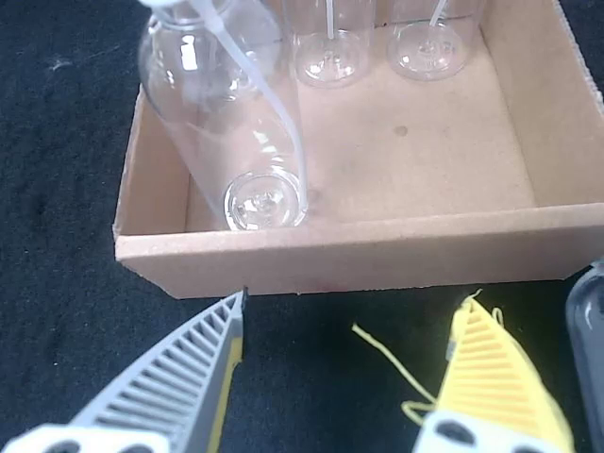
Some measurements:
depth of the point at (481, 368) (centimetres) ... 9.4
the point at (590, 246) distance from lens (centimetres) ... 13.5
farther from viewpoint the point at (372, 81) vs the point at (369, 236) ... point at (372, 81)
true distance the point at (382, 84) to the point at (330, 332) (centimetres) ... 12.4
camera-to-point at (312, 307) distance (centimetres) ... 17.2
